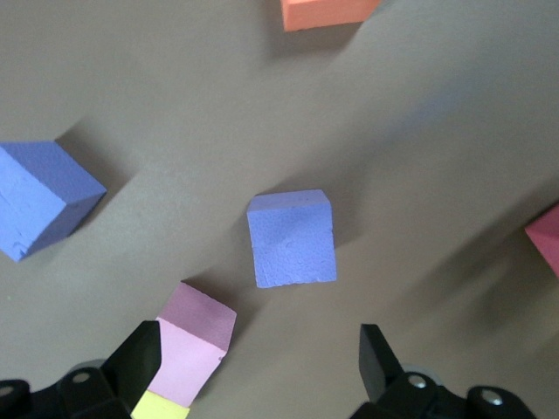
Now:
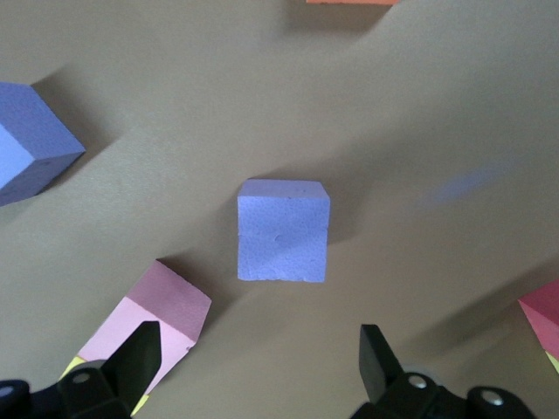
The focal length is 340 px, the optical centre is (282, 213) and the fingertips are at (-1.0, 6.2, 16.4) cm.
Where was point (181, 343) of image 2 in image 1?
[213, 354]
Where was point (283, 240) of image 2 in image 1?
[293, 247]
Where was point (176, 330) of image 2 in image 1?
[207, 342]
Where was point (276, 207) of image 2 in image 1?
[282, 217]
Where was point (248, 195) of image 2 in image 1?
[256, 209]
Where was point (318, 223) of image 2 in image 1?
[322, 227]
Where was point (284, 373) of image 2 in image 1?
[313, 375]
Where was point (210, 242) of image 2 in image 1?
[228, 258]
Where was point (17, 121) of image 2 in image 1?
[48, 173]
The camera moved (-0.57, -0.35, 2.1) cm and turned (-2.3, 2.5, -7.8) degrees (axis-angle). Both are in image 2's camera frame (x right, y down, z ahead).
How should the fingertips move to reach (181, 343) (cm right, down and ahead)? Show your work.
Same point in image 1: (213, 354)
Lens distortion: small
Corrected for the turn = (213, 354) rotated by (2.3, -2.5, 7.8) degrees = (181, 328)
Parallax in y = 328 - 343 = -15 px
Pixels from centre = 328 - 213 = 115 px
Depth = (focal length · move down - pixels from centre · move ahead) / parallax = (340 · (-0.35) - 115 · 2.1) / (-15) = (-119 - 241.5) / (-15) = -360.5 / (-15) = 24.0 cm
Right of the camera = (x - centre x) · depth / focal length = (181 - 282) · 24.0 / 340 = -7.1 cm
Down from the camera = (y - centre y) · depth / focal length = (343 - 213) · 24.0 / 340 = 9.2 cm
Offset = (right, down, depth) - fingertips = (-7.1, 9.2, 24.0) - (-1.0, 6.2, 16.4) = (-6.1, 3.0, 7.6) cm
Would the fingertips close on that exact spot? no
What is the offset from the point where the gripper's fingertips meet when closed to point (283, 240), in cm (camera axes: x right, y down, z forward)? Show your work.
Same point in image 1: (293, 247)
Lens distortion: small
Corrected for the turn = (293, 247) rotated by (2.3, -2.5, 7.8) degrees = (274, 233)
Parallax in x = 274 - 283 = -9 px, too small to triangulate
Depth ≈ 22.0 cm
Right of the camera = (x - centre x) · depth / focal length = (283 - 282) · 22.0 / 340 = 0.1 cm
Down from the camera = (y - centre y) · depth / focal length = (240 - 213) · 22.0 / 340 = 1.7 cm
Offset = (right, down, depth) - fingertips = (0.1, 1.7, 22.0) - (-1.0, 6.2, 16.4) = (1.1, -4.5, 5.6) cm
Would the fingertips close on that exact spot? no
